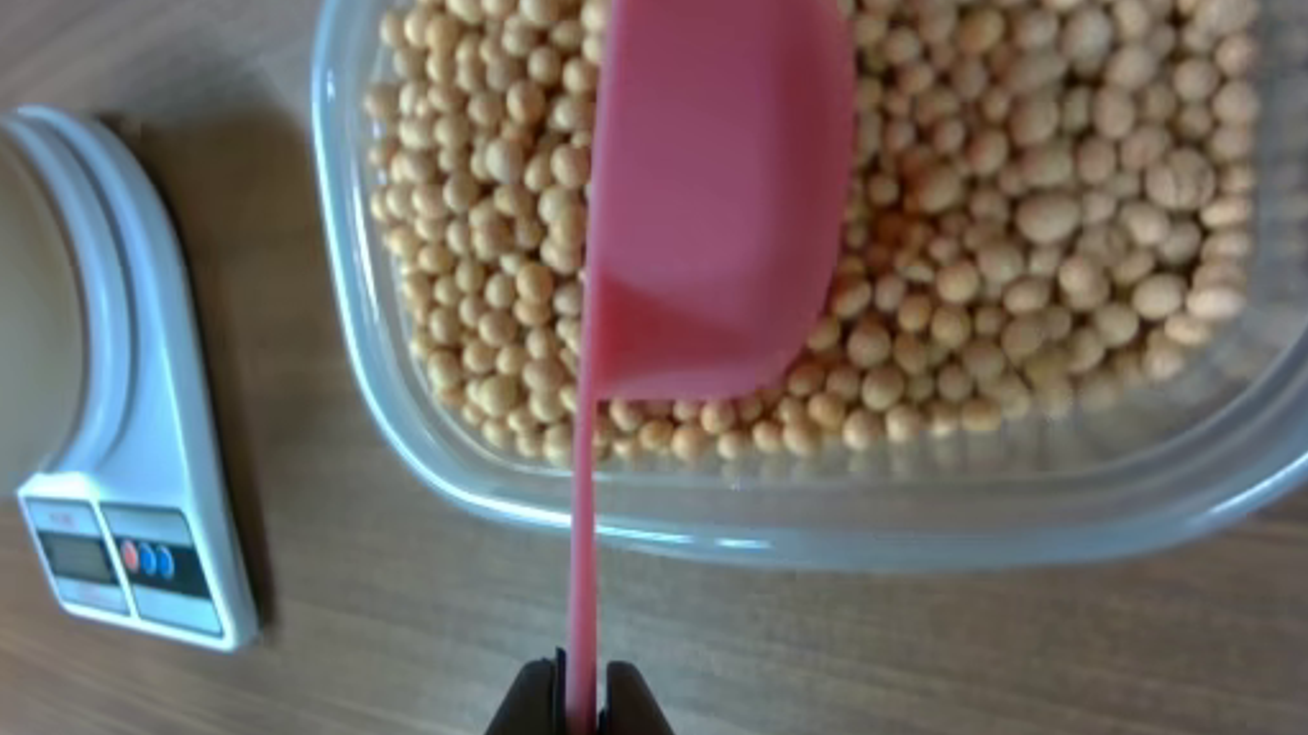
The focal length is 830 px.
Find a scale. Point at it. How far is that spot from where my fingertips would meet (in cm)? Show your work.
Where the fingertips would meet: pixel (581, 703), depth ≈ 9.5 cm
Scale: pixel (126, 513), depth ≈ 33.7 cm
Forward = object depth - fingertip depth = 33.7 - 9.5 = 24.2 cm
Right of the fingertips ≈ -18.6 cm
Down from the fingertips ≈ 1.2 cm
Straight-line distance = sqrt(forward^2 + right^2 + down^2) = sqrt(24.2^2 + (-18.6)^2 + 1.2^2) = 30.5 cm
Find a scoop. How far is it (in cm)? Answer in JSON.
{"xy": [725, 93], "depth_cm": 10.7}
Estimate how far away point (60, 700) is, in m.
0.461
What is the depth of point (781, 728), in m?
0.208
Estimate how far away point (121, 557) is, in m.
0.352
